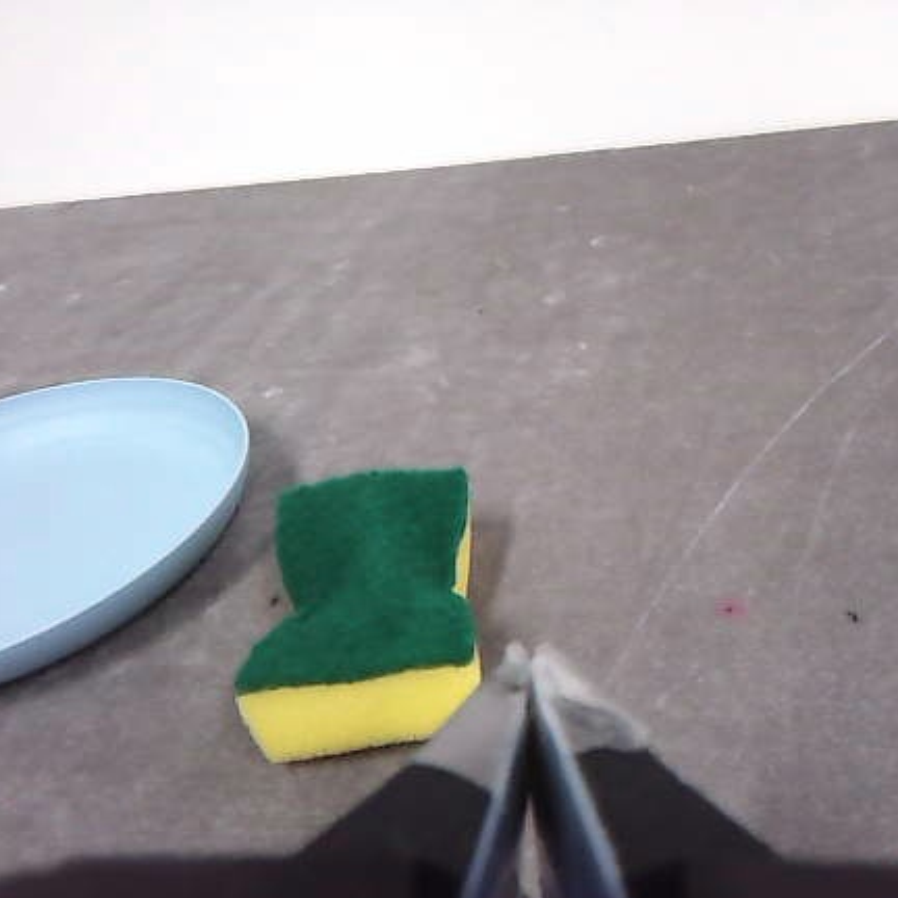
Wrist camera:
Q1. Is the plate at x=28, y=526 positioned to the left or right of the gripper in this frame?
A1. Left

Q2. In the approach direction, what's the distance between the fingertips and the sponge at x=364, y=608 in m?
A2. 0.127 m

Q3. Is the sponge at x=364, y=608 leftward or rightward of the gripper?
A3. Left

